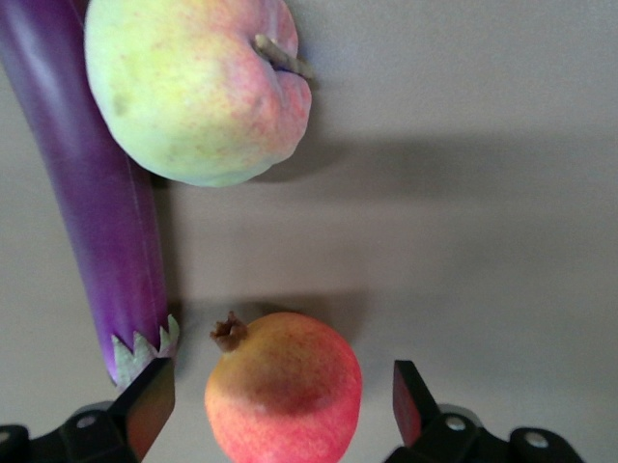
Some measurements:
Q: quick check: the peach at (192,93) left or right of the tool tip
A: left
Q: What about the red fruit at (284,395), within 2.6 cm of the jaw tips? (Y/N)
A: Y
